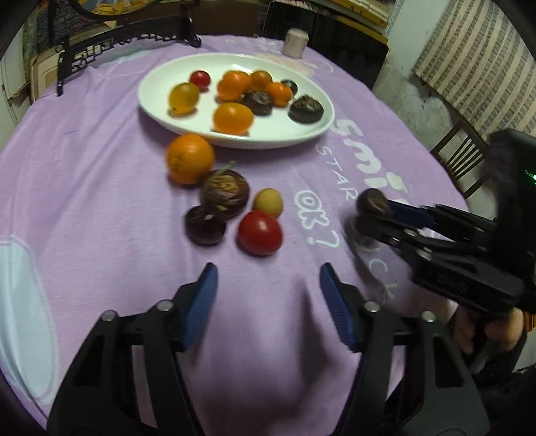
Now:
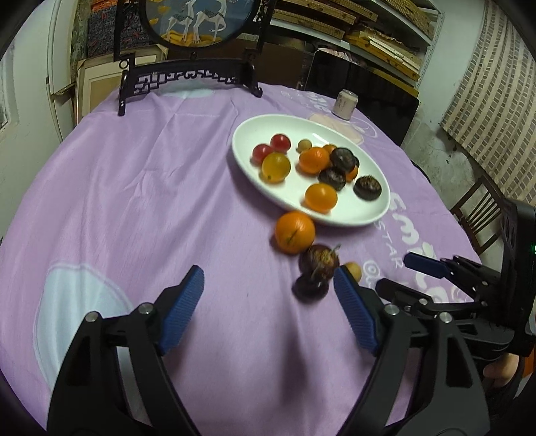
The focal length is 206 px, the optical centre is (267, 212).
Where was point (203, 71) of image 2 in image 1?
[139, 34]
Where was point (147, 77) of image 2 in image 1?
[83, 53]
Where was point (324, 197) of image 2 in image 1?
[234, 117]
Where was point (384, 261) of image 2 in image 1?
[329, 191]
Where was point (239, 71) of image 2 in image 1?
[178, 28]
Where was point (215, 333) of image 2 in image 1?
[100, 285]
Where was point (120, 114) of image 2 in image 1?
[59, 94]
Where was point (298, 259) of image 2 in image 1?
[198, 191]
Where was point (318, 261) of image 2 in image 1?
[215, 187]
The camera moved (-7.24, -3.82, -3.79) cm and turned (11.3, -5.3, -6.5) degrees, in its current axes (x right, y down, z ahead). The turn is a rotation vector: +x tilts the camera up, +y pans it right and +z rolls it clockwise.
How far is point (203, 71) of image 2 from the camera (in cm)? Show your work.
Match in image 1: (139, 34)
Lens distortion: too large to triangulate
Estimated depth ≈ 43.9 cm
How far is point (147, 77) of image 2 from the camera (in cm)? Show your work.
Match in image 1: (83, 53)
Lens distortion: too large to triangulate
Estimated depth ≈ 36.0 cm
